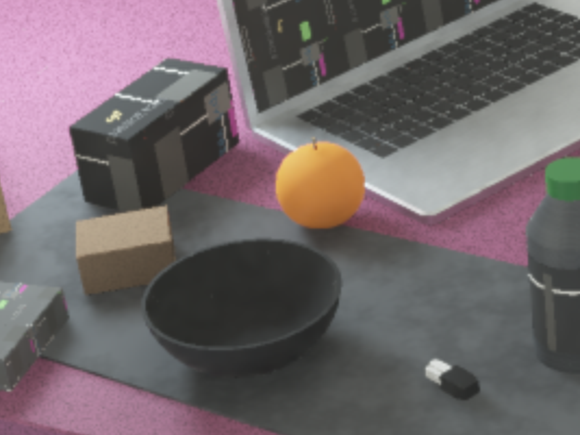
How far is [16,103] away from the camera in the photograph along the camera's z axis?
5.306 feet

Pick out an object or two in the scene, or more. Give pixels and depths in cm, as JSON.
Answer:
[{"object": "laptop", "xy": [424, 5], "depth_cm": 156.2}]

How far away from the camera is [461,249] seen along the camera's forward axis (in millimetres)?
1304

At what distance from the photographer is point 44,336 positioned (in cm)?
125.2

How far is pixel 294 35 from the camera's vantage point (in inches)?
58.63

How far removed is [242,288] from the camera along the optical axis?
1257 millimetres

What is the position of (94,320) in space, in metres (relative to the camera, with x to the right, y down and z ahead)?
(-0.140, 0.074, 1.279)

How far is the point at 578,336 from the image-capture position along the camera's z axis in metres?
1.138

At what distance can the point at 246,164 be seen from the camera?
1.457m

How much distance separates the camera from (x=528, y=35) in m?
1.557
